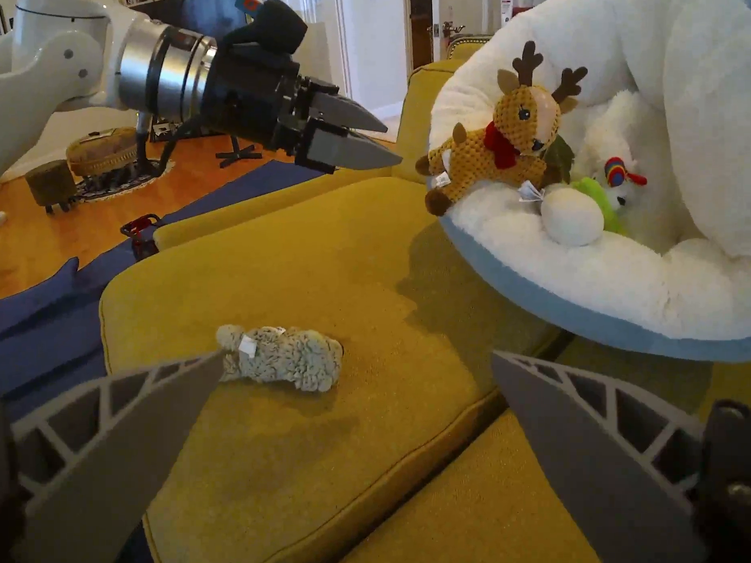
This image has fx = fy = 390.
Grasp planning: width of the grey toy, in metres? 0.054 m
Guess how far the white llama is from the lens. I need it in metres. 0.428 m
what's the real distance the grey toy near (282, 358) to the white llama near (622, 190)
I need it in metres. 0.422 m
What's the depth of the grey toy in this frame, in metres? 0.372 m
